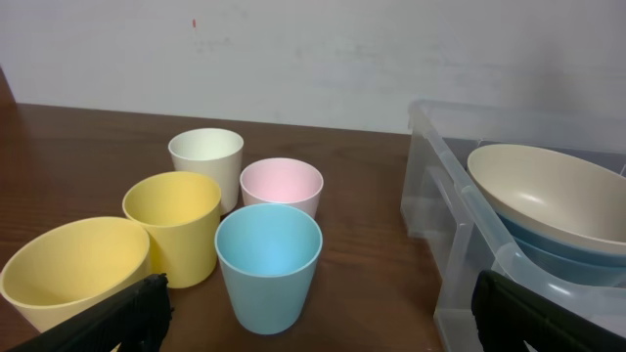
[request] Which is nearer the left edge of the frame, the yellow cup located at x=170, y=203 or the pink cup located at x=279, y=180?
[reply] the yellow cup
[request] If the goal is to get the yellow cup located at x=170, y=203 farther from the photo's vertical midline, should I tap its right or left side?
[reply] right
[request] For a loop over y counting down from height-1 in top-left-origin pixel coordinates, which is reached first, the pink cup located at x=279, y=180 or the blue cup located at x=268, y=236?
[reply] the blue cup
